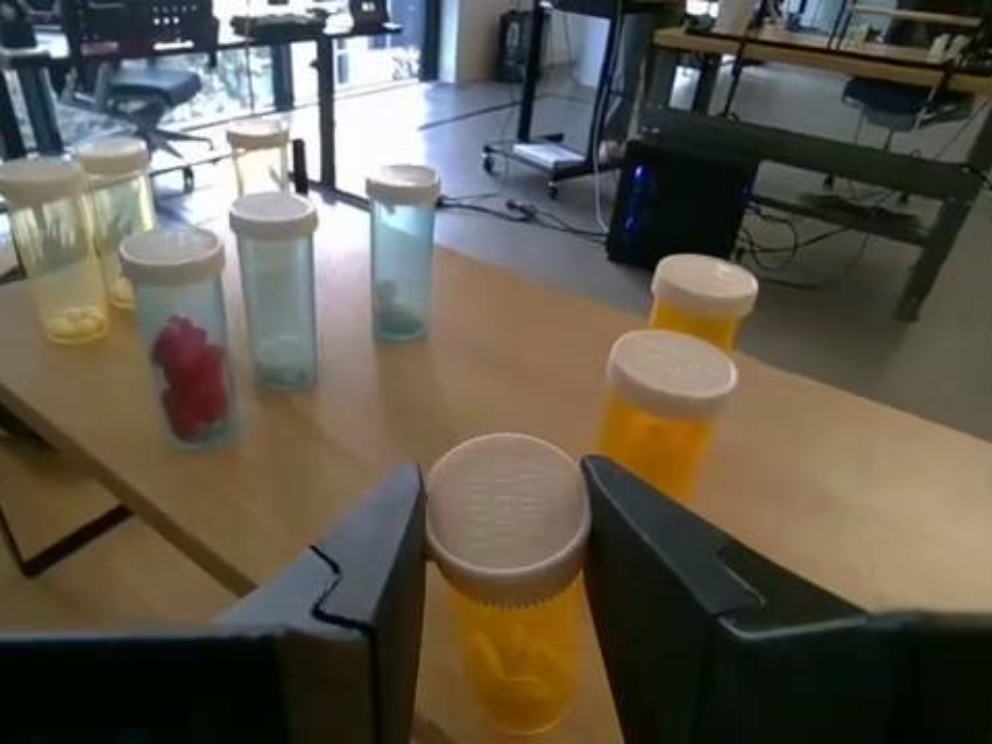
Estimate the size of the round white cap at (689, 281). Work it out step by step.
Actual span ~ 2.6 cm
Opposite edges: (654, 273), (754, 298)
Apparent span = sqrt((754 - 654)**2 + (298 - 273)**2) = 103 px
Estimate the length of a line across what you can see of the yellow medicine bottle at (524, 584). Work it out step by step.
Actual span ~ 1.9 cm
Opposite edges: (449, 584), (579, 584)
Apparent span = 579 - 449 = 130 px
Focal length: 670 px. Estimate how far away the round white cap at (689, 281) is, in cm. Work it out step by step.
Distance = focal length * actual span / apparent span = 670 * 2.6 / 103 = 16.9 cm
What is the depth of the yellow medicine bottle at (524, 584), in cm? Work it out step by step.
Distance = focal length * actual span / apparent span = 670 * 1.9 / 130 = 9.8 cm
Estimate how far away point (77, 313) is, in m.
0.24
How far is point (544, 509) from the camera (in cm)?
9.7
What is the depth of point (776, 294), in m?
2.55
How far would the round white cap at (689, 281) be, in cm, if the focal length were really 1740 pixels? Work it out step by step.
Distance = focal length * actual span / apparent span = 1740 * 2.6 / 103 = 43.9 cm
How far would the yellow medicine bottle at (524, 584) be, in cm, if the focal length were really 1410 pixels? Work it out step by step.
Distance = focal length * actual span / apparent span = 1410 * 1.9 / 130 = 20.6 cm
